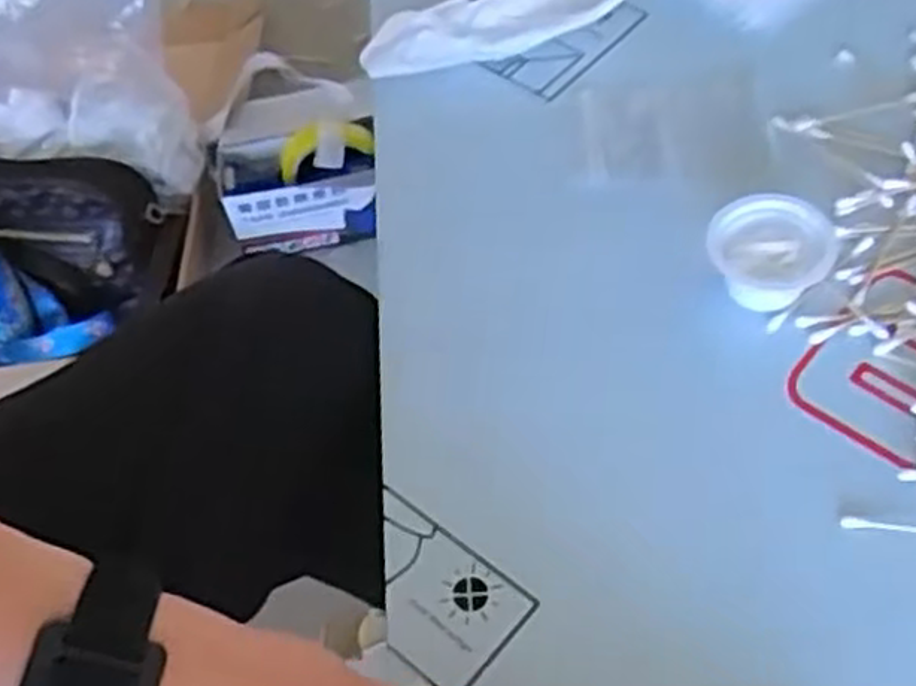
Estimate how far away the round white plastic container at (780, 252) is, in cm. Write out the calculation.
Endpoints: (706, 251), (838, 251)
Real size ≈ 5.9 cm
Size in pixels = 838 − 706 = 132 px
Focal length ≈ 1020 px
Depth = focal length × real size ÷ size in pixels = 1020 × 5.9 ÷ 132 = 45.6 cm
